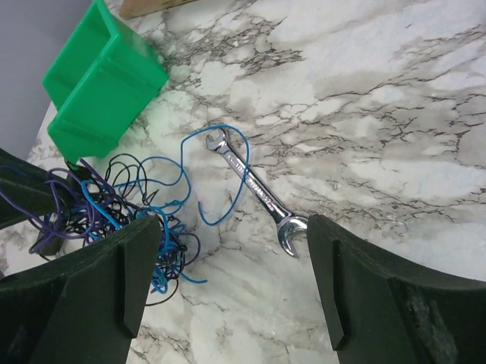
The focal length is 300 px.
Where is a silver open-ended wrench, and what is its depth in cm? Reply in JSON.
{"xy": [289, 223], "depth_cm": 21.5}
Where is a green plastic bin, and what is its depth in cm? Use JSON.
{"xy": [107, 73], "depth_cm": 31.6}
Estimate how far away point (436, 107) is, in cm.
18.5
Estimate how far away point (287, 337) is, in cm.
20.0
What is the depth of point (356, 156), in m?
0.206
